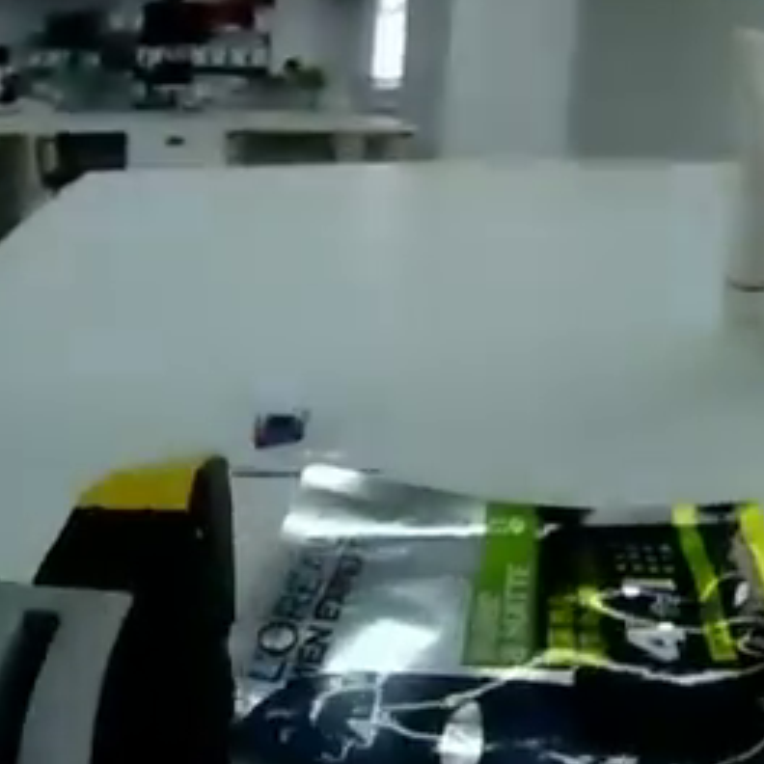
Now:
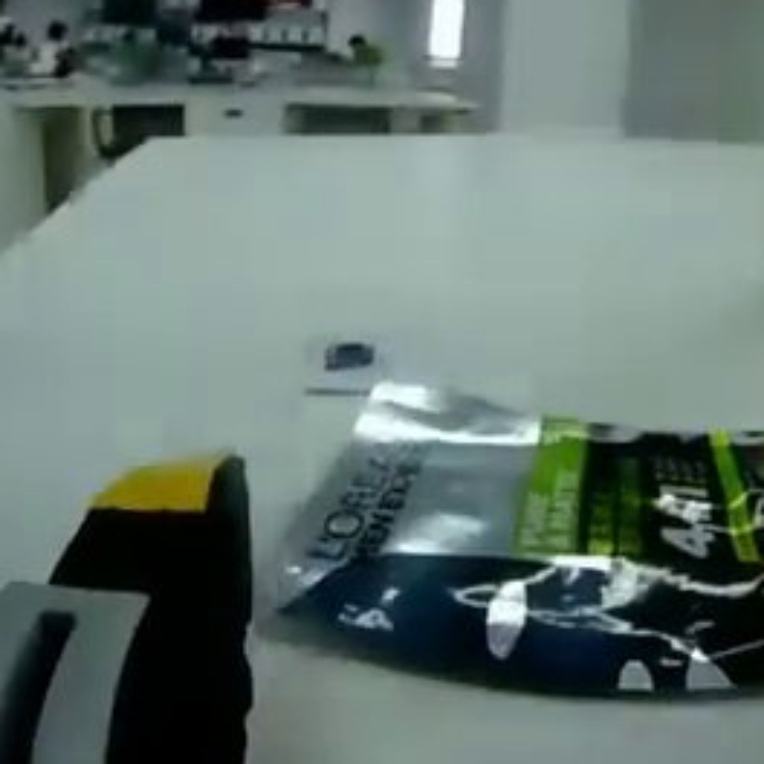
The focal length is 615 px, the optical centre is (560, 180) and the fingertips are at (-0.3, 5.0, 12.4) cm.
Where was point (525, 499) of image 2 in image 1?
[474, 602]
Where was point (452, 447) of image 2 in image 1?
[392, 541]
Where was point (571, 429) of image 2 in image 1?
[519, 516]
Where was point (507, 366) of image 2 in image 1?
[453, 430]
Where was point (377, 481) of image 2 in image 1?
[312, 585]
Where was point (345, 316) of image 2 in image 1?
[277, 379]
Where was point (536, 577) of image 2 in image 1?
[492, 692]
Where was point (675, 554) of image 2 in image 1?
[643, 658]
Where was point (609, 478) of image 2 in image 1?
[565, 574]
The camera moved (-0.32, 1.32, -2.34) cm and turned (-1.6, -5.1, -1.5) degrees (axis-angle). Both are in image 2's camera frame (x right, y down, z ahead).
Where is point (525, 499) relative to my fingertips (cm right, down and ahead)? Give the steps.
Same point in image 1: (474, 602)
Lens distortion: too large to triangulate
Estimated depth ≈ 15.5 cm
Right of the camera ≈ -1.0 cm
Down from the camera ≈ 8.9 cm
Offset = (right, down, depth) − fingertips = (-1.0, 8.9, 15.5) − (-0.3, 5.0, 12.4) = (-0.7, 3.9, 3.1) cm
Between the fingers? no
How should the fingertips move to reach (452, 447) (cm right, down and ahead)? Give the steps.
Same point in image 1: (392, 541)
Lens distortion: too large to triangulate
Estimated depth ≈ 17.5 cm
Right of the camera ≈ -3.3 cm
Down from the camera ≈ 8.2 cm
Offset = (right, down, depth) − fingertips = (-3.3, 8.2, 17.5) − (-0.3, 5.0, 12.4) = (-3.0, 3.2, 5.1) cm
Between the fingers? no
